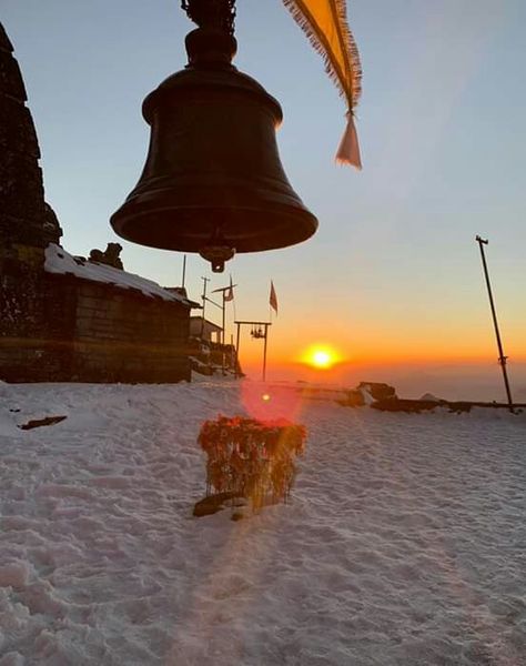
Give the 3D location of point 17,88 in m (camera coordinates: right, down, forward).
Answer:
(-6.29, -6.26, 11.70)

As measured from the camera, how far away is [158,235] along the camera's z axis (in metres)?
3.01

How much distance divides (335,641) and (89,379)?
12.2 meters

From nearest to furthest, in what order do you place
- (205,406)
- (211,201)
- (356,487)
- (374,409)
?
(211,201)
(356,487)
(205,406)
(374,409)

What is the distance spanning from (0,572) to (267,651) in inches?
83.9

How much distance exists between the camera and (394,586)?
3457mm

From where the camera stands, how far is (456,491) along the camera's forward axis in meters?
6.31

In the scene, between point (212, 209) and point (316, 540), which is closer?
point (212, 209)

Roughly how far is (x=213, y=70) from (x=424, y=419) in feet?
43.0

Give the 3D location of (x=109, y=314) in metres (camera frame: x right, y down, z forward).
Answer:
(-4.88, -0.58, 14.54)

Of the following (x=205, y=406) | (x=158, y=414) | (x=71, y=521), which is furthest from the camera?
(x=205, y=406)

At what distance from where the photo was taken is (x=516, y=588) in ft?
11.3

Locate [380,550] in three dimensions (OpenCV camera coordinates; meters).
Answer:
(1.06, 1.97, 4.14)

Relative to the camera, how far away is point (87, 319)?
13766mm

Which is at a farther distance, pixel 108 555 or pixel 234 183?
pixel 108 555

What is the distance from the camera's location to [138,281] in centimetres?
1791

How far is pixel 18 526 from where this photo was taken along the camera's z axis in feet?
14.2

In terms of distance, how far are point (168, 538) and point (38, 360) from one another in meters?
9.40

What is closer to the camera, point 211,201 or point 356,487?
point 211,201

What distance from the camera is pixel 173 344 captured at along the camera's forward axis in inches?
670

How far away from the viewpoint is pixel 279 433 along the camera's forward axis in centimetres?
546

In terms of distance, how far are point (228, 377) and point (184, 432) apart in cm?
1702

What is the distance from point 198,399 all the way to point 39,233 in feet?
20.4
